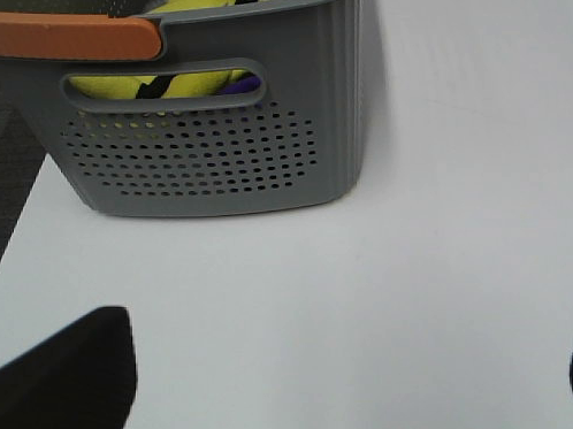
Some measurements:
Q: how far till the fingertips are even with the orange bar
No need to be exact.
A: Approximately 20 centimetres.
Q: how far till the fingertips are even with the grey perforated basket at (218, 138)
No need to be exact.
A: Approximately 25 centimetres.
Q: In the image from the wrist camera, what shift lines the gripper up on the orange bar? No need to be exact.
A: Left: 14 centimetres, up: 4 centimetres.
